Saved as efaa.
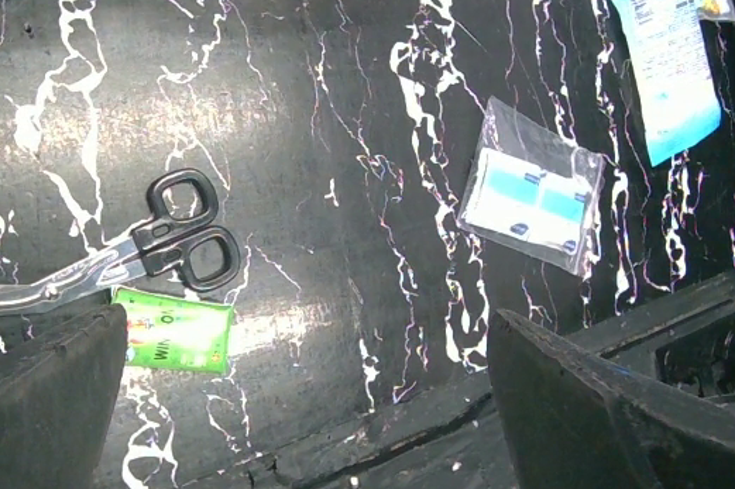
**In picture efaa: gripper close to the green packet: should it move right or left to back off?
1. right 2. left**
1. right

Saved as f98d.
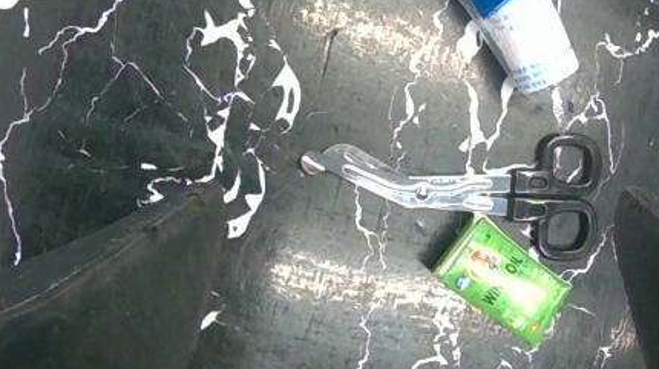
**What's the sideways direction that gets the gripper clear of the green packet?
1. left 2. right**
1. left

